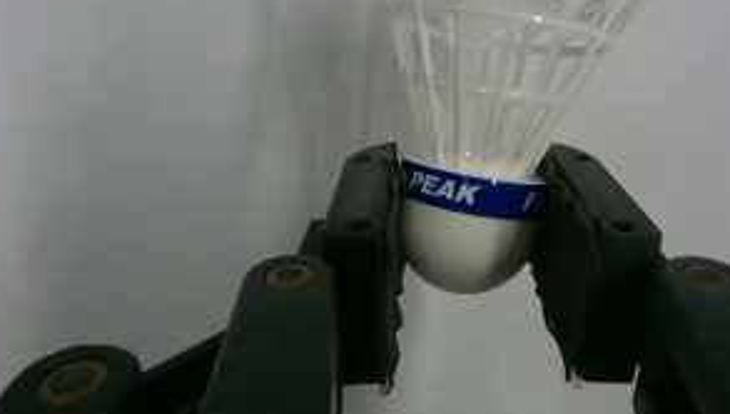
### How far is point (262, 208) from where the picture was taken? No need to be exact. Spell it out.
one hundred fifty-five millimetres

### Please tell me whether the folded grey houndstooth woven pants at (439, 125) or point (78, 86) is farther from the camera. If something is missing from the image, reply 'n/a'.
n/a

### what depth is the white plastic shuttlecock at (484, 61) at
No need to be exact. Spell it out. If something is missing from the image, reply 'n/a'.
sixty-eight millimetres

